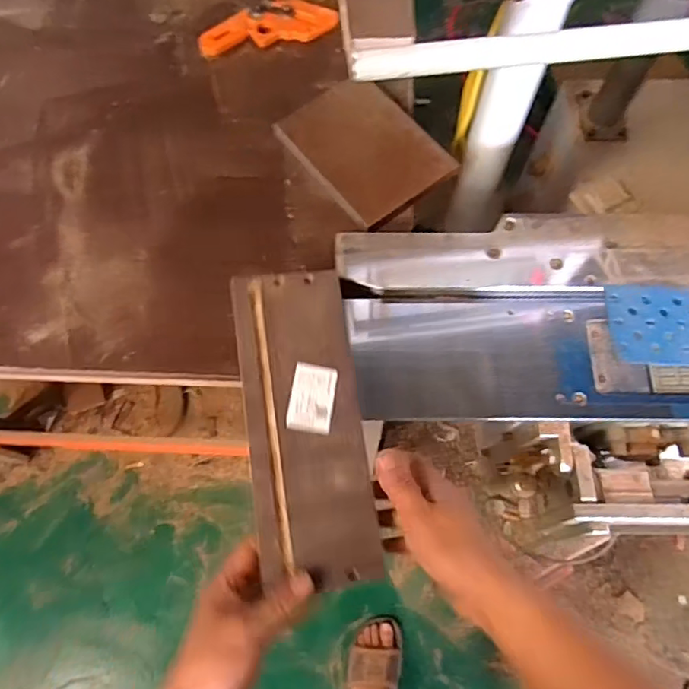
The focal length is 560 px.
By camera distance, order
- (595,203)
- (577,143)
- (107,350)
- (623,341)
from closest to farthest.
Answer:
(623,341) → (107,350) → (595,203) → (577,143)

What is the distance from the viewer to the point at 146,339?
0.618 m

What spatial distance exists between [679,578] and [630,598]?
0.412ft

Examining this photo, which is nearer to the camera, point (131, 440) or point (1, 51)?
point (1, 51)

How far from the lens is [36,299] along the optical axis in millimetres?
637

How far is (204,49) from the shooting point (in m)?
0.763

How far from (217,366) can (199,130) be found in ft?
1.065

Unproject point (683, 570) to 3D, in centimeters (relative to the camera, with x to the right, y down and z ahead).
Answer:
(78.8, 52.6, 130.1)

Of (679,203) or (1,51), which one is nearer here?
(1,51)

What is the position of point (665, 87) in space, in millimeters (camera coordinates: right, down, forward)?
(639, -511, 1113)

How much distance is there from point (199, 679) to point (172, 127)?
0.625 m

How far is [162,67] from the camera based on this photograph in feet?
2.487

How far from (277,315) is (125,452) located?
3.344 feet

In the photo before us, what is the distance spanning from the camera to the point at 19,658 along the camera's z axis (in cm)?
125.3

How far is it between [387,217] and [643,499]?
410 millimetres

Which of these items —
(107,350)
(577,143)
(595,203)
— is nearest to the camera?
(107,350)

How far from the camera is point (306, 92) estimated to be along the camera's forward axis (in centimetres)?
74.5

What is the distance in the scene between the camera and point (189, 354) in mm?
621

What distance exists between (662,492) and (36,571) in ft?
4.324

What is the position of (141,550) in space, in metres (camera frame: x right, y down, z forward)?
(-0.485, 0.493, 1.340)

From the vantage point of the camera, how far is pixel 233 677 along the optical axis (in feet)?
1.420

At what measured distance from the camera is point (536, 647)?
37.9cm

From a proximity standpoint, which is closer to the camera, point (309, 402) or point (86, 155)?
point (309, 402)
